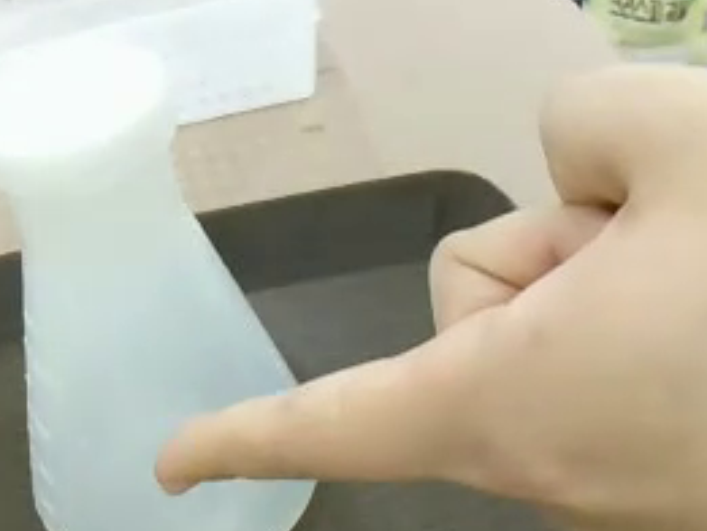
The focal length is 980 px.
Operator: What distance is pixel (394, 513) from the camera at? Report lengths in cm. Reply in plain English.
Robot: Seen from the camera, pixel (394, 513) lies at a depth of 33.7 cm.
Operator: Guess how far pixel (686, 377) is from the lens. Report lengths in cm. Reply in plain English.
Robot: The scene depth at pixel (686, 377) is 13.3 cm.
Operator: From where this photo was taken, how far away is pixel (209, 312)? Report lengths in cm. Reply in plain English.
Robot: The scene depth at pixel (209, 312) is 26.2 cm.
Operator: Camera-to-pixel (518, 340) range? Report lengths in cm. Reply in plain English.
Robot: In this image, the depth of pixel (518, 340) is roughly 14.7 cm.
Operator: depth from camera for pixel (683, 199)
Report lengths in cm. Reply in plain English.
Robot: The distance from the camera to pixel (683, 199) is 13.9 cm.
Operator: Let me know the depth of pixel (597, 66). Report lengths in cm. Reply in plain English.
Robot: The camera sees pixel (597, 66) at a depth of 55.3 cm.
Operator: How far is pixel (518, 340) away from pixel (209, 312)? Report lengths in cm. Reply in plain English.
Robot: The actual distance between pixel (518, 340) and pixel (209, 312) is close to 13.1 cm.
